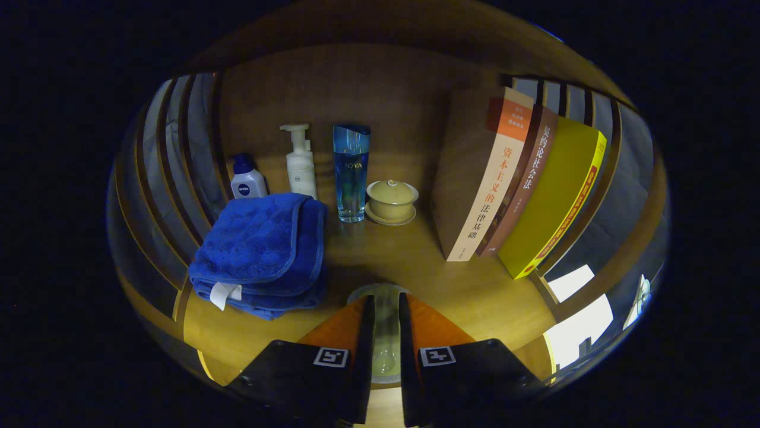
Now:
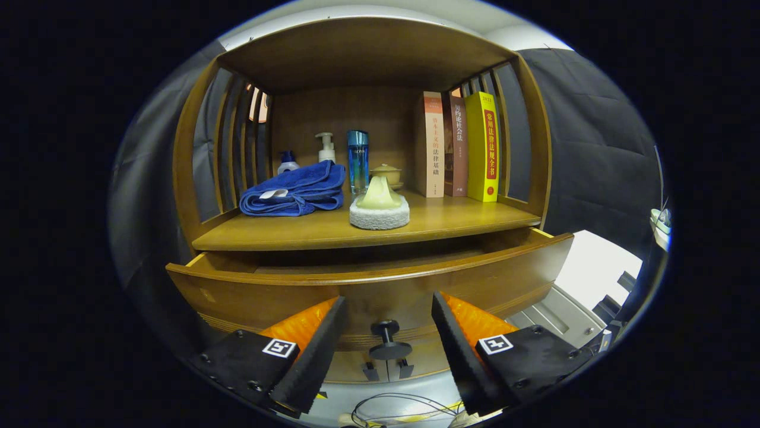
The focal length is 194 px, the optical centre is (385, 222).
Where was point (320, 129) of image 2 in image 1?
[290, 115]
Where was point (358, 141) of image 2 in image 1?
[353, 147]
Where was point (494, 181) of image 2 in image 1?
[540, 259]
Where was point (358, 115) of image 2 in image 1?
[357, 93]
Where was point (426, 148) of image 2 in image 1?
[474, 200]
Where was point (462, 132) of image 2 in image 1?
[534, 176]
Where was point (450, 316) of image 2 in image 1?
on the gripper
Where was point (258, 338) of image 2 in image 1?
on the gripper
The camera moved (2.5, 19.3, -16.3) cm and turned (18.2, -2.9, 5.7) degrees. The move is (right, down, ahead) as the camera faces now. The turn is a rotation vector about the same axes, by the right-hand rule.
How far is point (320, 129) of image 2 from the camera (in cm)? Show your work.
Same point in image 1: (290, 115)
Lens distortion: too large to triangulate
Depth ≈ 44.9 cm
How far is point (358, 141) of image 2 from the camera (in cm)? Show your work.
Same point in image 1: (353, 147)
Lens distortion: too large to triangulate
Depth ≈ 42.3 cm
